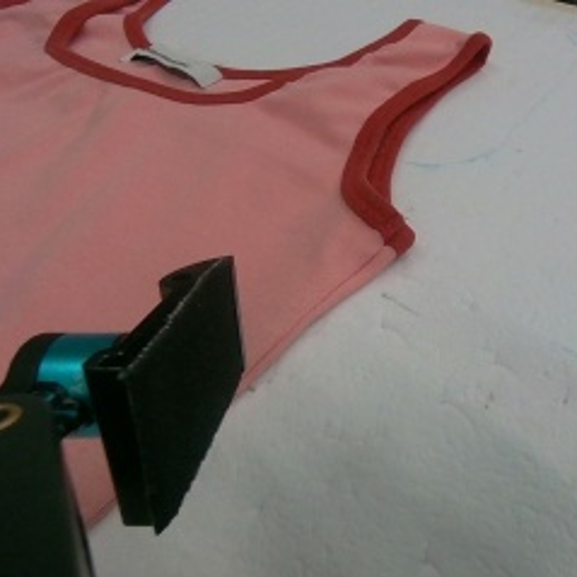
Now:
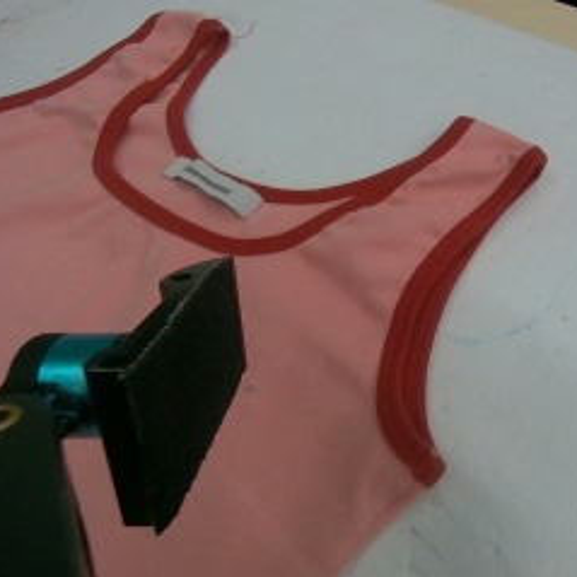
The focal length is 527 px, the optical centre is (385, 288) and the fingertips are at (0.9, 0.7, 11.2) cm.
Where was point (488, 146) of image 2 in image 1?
[437, 37]
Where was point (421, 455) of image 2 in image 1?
[389, 217]
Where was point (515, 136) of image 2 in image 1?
[461, 32]
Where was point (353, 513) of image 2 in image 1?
[321, 269]
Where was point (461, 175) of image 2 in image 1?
[414, 54]
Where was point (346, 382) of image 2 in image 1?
[310, 186]
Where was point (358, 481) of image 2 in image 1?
[326, 250]
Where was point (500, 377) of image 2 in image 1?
[463, 187]
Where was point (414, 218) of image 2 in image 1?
[371, 79]
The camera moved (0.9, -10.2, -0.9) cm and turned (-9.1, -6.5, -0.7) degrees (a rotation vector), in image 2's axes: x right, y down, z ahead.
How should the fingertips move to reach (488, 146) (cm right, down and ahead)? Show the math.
Same point in image 1: (437, 37)
Lens distortion: small
With the camera's turn undone = (437, 37) rotated by (9.1, 6.5, 0.7) degrees = (511, -80)
Shift in y = -80 - 146 = -226 px
Pixels from centre = -80 - 288 = -368 px
Depth = (focal length × move down - pixels from centre × move ahead) / shift = (527 × (-10.2) - (-368) × (-0.9)) / (-226) = (-5375.4 - 331.2) / (-226) = -5706.6 / (-226) = 25.3 cm
Right of the camera = (x - centre x) × depth / focal length = (488 - 385) × 25.3 / 527 = 4.9 cm
Down from the camera = (y - centre y) × depth / focal length = (146 - 288) × 25.3 / 527 = -6.8 cm
From the fingertips = (right, down, depth) - fingertips = (4.9, -6.8, 25.3) - (0.9, 0.7, 11.2) = (4.0, -7.5, 14.1) cm
Is that point where the fingertips would close? no
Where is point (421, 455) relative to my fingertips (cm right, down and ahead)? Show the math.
Same point in image 1: (389, 217)
Lens distortion: small
With the camera's turn undone = (389, 217) rotated by (9.1, 6.5, 0.7) degrees = (452, 129)
Shift in y = 129 - 455 = -326 px
Pixels from centre = 129 - 288 = -159 px
Depth = (focal length × move down - pixels from centre × move ahead) / shift = (527 × (-10.2) - (-159) × (-0.9)) / (-326) = (-5375.4 - 143.1) / (-326) = -5518.5 / (-326) = 16.9 cm
Right of the camera = (x - centre x) × depth / focal length = (421 - 385) × 16.9 / 527 = 1.2 cm
Down from the camera = (y - centre y) × depth / focal length = (455 - 288) × 16.9 / 527 = 5.4 cm
From the fingertips = (right, down, depth) - fingertips = (1.2, 5.4, 16.9) - (0.9, 0.7, 11.2) = (0.3, 4.7, 5.7) cm
Is that point where the fingertips would close? no
